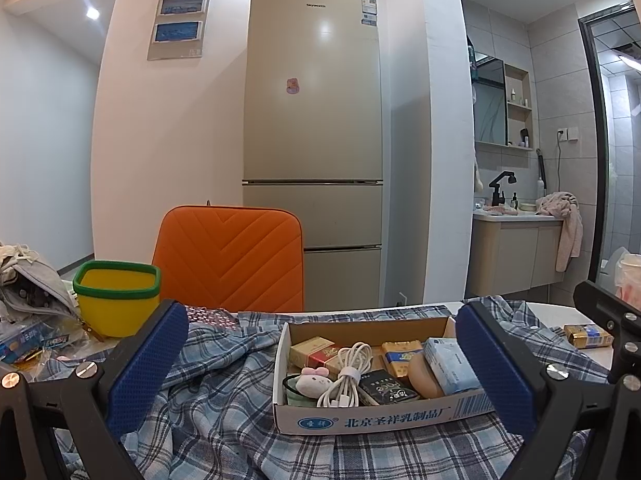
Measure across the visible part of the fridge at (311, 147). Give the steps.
True span ≈ 50.9 cm
Opposite edges: (244, 147), (381, 148)
Span in pixels = √((381 − 244)² + (148 − 147)²) = 137 px
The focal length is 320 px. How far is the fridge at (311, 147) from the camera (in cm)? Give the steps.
Distance from the camera = focal length × true span ÷ span in pixels = 320 × 50.9 ÷ 137 = 118.9 cm
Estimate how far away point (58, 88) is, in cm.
221.6
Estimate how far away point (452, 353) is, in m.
0.297
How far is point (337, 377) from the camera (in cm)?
29.7
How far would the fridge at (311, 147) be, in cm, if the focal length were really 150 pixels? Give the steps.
Distance from the camera = focal length × true span ÷ span in pixels = 150 × 50.9 ÷ 137 = 55.7 cm
